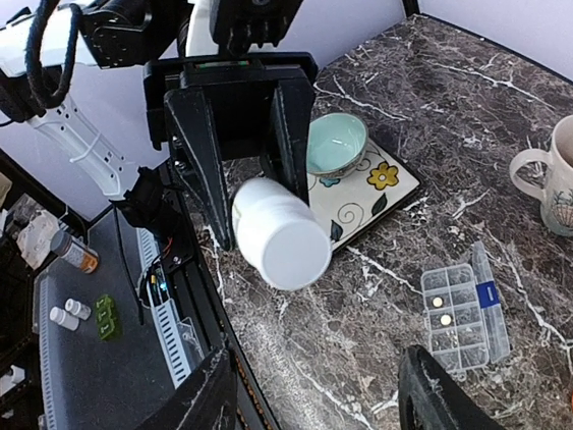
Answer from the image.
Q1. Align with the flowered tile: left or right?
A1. right

